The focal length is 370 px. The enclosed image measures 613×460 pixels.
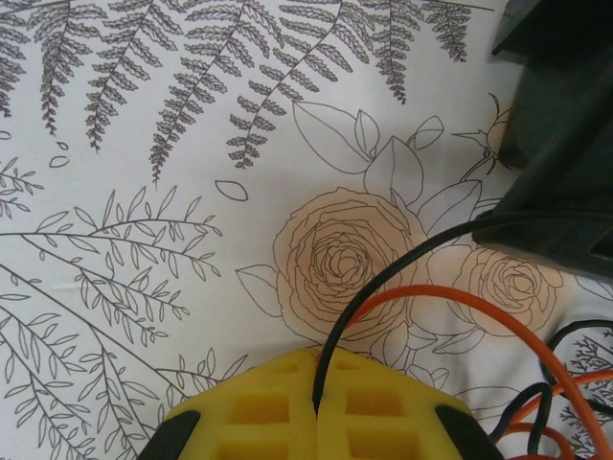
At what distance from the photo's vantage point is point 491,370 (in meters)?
0.10

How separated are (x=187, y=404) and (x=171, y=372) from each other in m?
0.03

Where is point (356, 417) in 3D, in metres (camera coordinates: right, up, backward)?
(0.008, -0.031, -0.061)

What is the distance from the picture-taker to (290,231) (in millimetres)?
96

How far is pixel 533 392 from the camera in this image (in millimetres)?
93

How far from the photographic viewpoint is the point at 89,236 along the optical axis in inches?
3.79

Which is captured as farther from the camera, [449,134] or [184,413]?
[449,134]

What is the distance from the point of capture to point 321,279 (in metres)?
0.10

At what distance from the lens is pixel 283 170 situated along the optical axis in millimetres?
97

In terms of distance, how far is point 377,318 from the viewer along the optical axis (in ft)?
0.31

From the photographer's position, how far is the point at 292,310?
95 millimetres

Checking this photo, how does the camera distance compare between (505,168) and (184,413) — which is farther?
(505,168)

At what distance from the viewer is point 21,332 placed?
95 mm

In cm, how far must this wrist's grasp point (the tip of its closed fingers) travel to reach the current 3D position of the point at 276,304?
1.9

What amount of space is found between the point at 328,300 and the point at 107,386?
6.1 centimetres

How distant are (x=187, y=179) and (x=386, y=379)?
68mm

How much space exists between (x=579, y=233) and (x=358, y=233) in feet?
0.16

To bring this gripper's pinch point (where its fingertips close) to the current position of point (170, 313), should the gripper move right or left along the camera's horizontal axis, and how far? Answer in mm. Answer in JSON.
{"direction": "left", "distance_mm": 37}

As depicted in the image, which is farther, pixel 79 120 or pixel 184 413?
pixel 79 120

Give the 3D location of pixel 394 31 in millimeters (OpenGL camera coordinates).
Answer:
(22, 53, -98)

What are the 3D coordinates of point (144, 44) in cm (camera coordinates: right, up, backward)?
(-4.4, 4.9, -9.8)

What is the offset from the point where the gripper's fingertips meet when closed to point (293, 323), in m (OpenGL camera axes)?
(-0.006, 0.011, -0.002)

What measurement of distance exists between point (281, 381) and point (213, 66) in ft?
0.26

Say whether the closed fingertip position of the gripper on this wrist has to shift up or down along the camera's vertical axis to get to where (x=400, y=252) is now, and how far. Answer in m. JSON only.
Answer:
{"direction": "up", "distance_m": 0.029}
